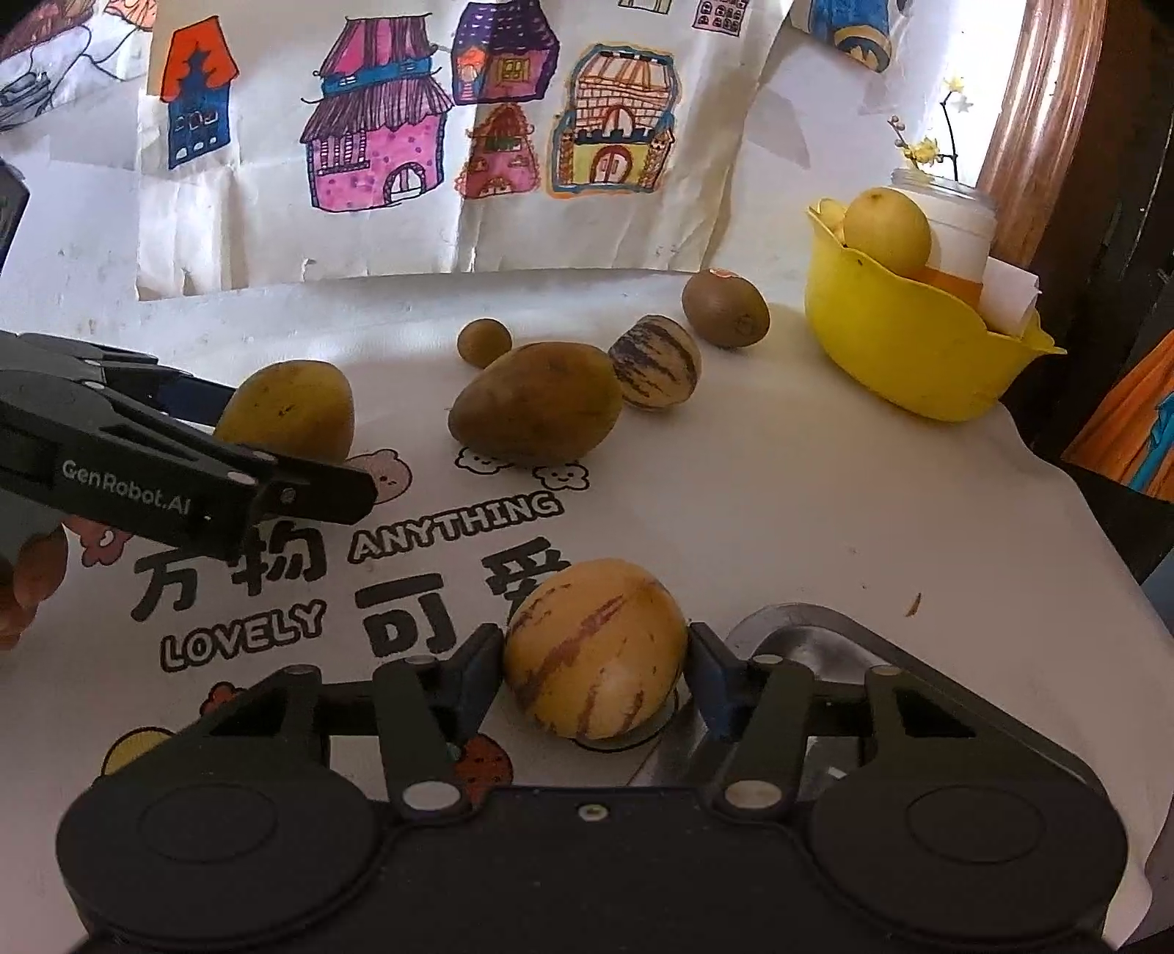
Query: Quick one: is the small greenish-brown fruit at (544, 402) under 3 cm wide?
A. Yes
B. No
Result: B
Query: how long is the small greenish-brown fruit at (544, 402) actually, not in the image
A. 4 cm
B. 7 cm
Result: B
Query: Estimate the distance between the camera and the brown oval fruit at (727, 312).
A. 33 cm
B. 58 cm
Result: A
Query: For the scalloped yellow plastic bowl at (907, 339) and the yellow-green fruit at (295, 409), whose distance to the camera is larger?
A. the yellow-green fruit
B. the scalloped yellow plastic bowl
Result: B
